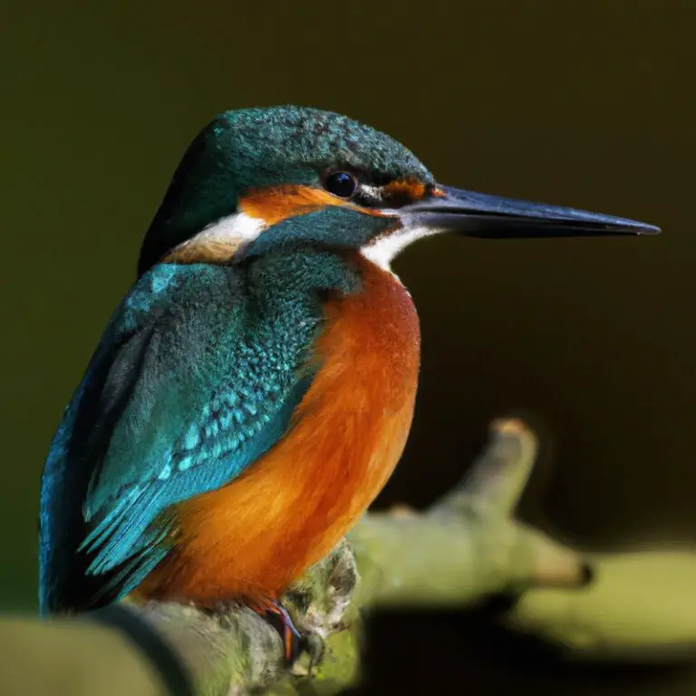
gripper opening for the kingfisher at (257, 364): 5.4 centimetres
